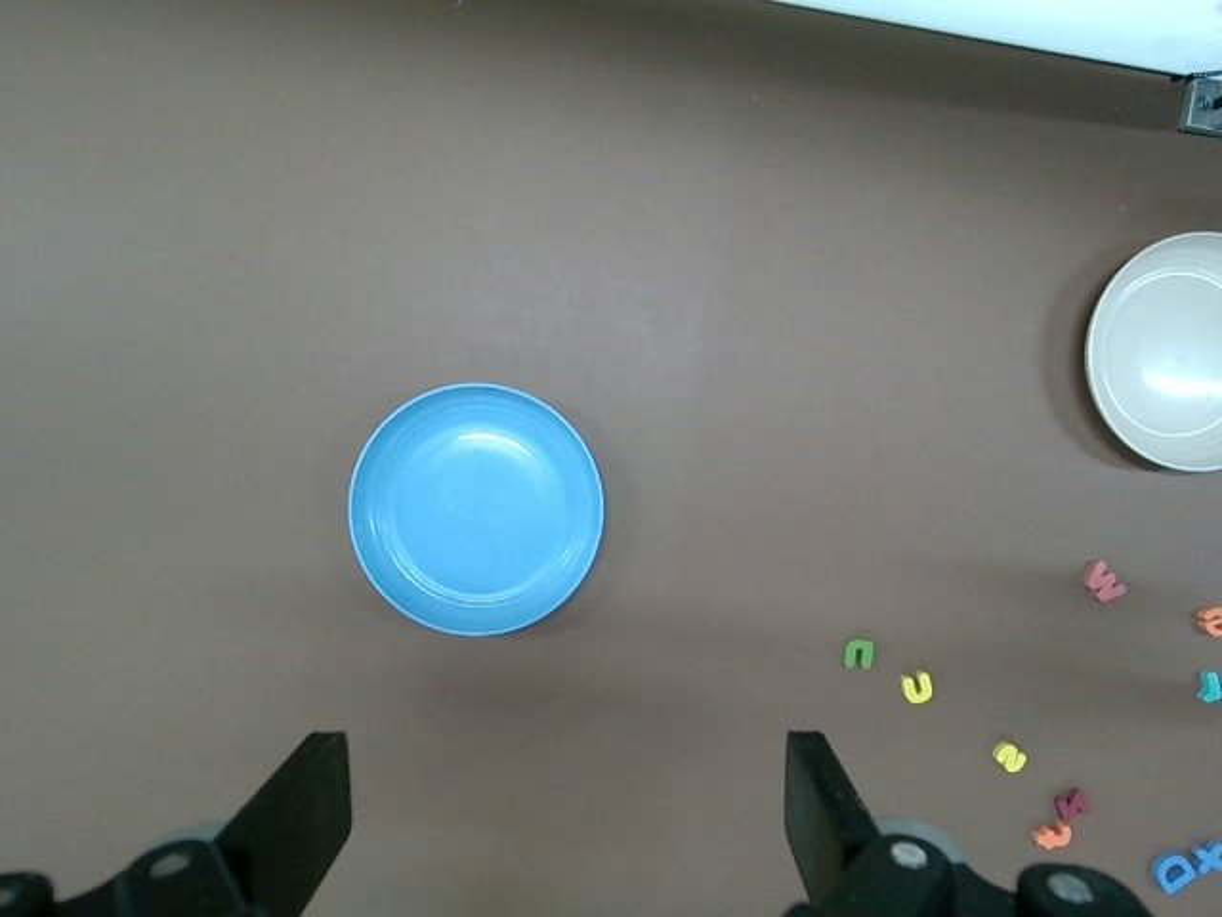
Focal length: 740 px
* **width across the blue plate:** 19.7 centimeters
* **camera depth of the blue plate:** 59.6 centimeters
